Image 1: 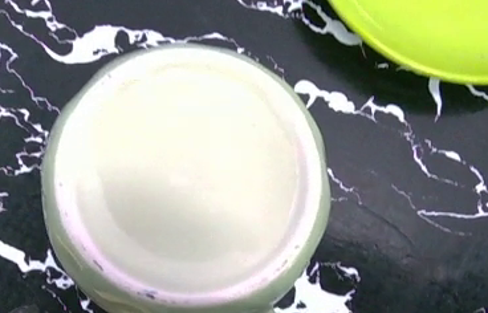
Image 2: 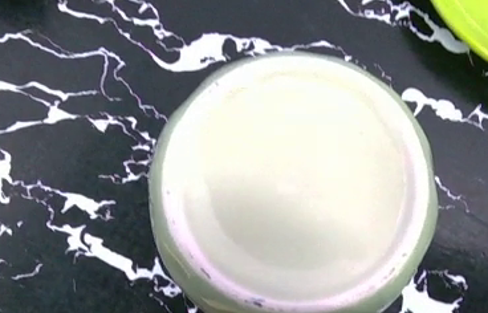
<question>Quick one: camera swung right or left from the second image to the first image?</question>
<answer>right</answer>
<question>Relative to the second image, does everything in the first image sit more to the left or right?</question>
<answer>left</answer>
